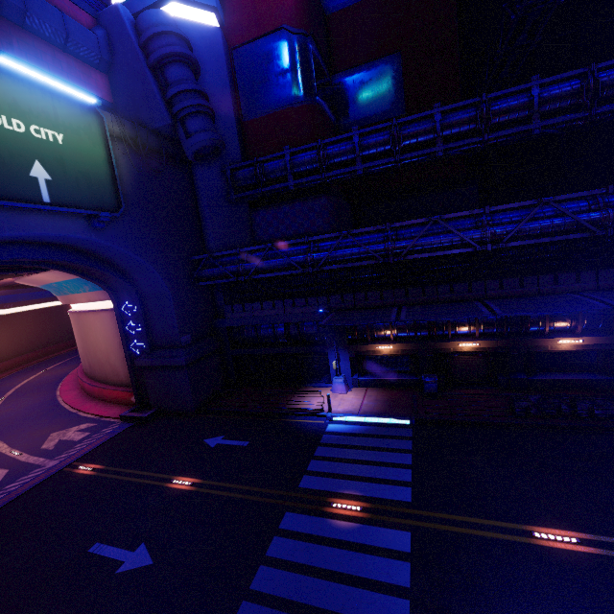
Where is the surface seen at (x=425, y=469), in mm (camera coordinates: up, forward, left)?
(-6907, 13039, -5032)

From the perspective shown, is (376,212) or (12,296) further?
(12,296)

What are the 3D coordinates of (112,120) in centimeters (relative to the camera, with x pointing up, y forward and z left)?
(1039, 1709, 1082)

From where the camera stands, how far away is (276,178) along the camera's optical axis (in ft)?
77.3

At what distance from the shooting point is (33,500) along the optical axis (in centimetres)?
1455

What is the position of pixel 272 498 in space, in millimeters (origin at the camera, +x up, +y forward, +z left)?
(-7856, 12602, 1398)

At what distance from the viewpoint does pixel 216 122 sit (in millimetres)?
23625

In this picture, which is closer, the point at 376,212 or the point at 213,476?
the point at 213,476

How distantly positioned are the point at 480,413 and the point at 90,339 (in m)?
29.5

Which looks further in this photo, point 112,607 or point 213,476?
point 213,476

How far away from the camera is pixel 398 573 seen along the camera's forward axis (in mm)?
9016

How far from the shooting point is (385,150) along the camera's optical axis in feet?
67.4

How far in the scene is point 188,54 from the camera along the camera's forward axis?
62.3ft

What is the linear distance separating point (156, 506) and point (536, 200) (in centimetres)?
2255

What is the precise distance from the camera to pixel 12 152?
40.8 ft

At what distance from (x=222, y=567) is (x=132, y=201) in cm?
1862

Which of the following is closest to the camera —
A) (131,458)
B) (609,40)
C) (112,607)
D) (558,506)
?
(112,607)

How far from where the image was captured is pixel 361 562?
9477mm

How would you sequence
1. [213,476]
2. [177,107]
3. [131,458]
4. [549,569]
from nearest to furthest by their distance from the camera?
1. [549,569]
2. [213,476]
3. [131,458]
4. [177,107]

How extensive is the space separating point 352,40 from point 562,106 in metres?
19.9

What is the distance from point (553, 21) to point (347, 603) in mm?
59484

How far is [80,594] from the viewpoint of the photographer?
9.70 metres

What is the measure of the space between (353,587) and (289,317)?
1544 centimetres
